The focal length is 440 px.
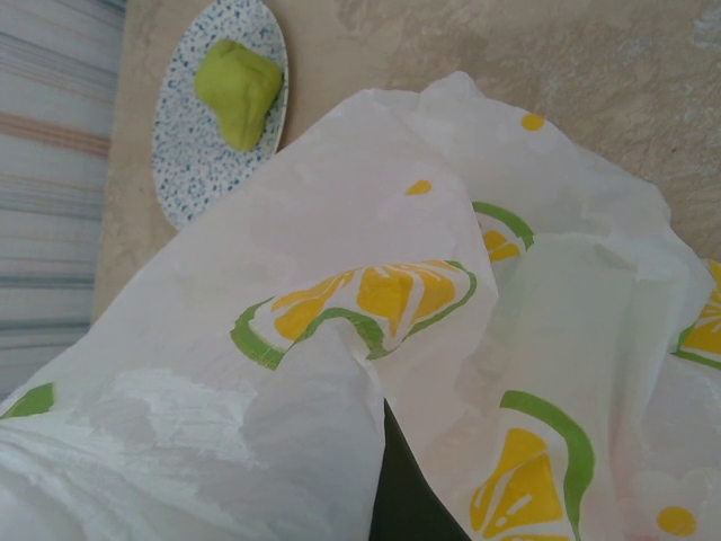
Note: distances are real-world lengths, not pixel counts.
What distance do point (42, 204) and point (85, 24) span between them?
0.28 meters

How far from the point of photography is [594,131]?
243 millimetres

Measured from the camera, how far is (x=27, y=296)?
67.7cm

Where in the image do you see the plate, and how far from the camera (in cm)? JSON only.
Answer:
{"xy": [186, 158], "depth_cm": 51.0}

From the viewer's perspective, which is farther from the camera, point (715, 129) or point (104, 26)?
point (104, 26)

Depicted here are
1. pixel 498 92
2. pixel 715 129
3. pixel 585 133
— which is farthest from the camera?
pixel 498 92

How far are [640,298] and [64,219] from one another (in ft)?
2.56

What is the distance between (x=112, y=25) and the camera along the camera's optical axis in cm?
69.6

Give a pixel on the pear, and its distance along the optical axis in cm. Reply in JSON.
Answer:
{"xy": [237, 85], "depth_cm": 36.0}

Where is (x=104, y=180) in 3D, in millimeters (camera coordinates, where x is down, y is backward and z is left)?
(-143, -727, 419)

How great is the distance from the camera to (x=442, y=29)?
0.31 m

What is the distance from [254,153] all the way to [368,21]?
0.519ft

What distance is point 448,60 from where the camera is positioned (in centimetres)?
30.4

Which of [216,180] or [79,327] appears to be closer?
[216,180]

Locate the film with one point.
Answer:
(372, 293)

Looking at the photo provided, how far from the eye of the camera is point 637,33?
232 millimetres

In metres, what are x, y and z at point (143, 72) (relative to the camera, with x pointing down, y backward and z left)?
(-0.270, -0.609, 0.296)

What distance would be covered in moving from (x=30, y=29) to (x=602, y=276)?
796 millimetres

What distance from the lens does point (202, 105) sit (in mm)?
494

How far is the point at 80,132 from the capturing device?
692 mm
